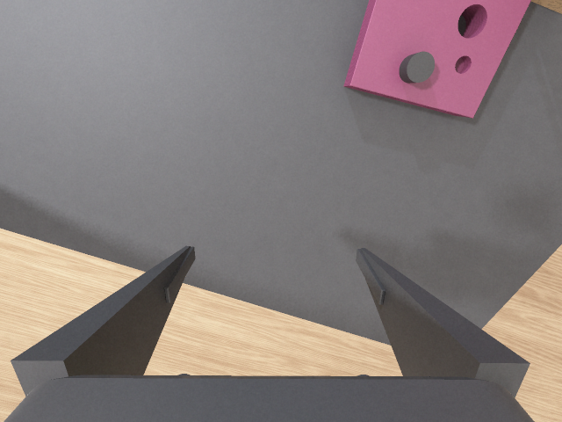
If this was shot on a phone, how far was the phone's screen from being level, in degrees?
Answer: ~24°
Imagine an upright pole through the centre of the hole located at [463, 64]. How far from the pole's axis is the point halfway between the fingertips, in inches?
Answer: ~6.9 inches
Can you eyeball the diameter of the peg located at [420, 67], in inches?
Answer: ~0.8 inches
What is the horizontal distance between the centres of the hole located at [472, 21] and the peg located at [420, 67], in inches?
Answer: ~2.0 inches
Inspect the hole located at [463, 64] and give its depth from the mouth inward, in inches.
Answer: ~0.4 inches
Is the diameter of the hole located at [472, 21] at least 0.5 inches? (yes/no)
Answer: yes
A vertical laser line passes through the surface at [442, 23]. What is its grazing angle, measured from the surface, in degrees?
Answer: ~90°
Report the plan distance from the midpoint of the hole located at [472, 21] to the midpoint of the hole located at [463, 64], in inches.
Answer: ~1.1 inches
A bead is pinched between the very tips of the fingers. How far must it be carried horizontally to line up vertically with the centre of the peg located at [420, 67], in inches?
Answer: ~5.6 inches
